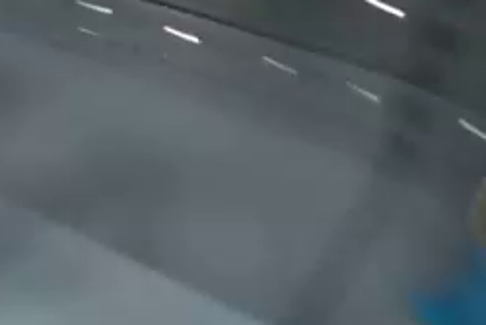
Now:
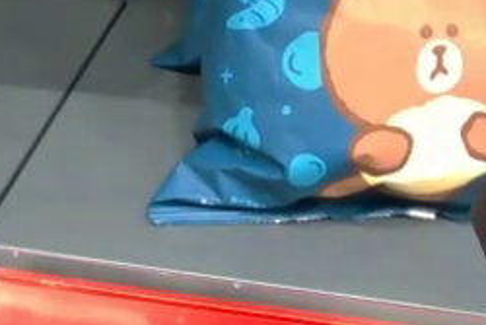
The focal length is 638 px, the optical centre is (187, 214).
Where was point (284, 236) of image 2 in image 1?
out of view
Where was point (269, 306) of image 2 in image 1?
out of view
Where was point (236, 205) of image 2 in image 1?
out of view
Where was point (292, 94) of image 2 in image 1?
out of view
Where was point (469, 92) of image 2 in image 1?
out of view
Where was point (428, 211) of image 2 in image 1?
out of view
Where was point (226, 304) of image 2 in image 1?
out of view
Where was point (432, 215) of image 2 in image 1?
out of view
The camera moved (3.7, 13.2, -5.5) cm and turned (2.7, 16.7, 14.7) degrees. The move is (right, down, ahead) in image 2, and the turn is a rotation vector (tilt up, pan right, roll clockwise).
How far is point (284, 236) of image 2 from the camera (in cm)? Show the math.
Match in image 1: out of view, so can't triangulate
Depth by eye ≈ 25.5 cm
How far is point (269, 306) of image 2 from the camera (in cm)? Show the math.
Match in image 1: out of view, so can't triangulate
Depth by eye ≈ 23.5 cm
